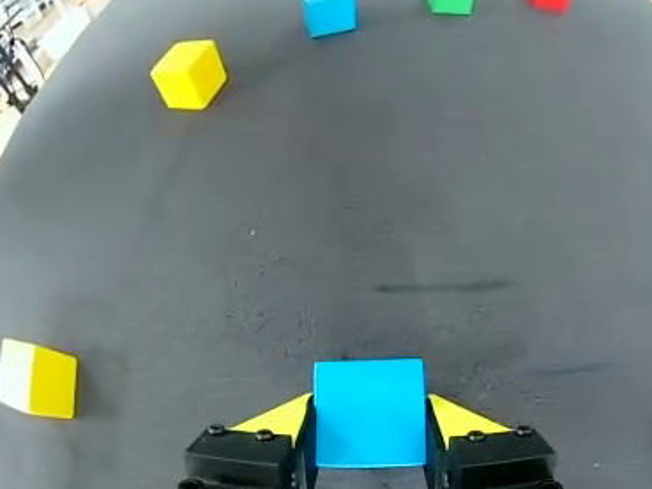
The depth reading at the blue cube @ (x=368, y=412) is 91 mm.
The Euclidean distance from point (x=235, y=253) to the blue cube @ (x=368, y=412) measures 92 mm.
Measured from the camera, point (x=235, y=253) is 158 mm away.
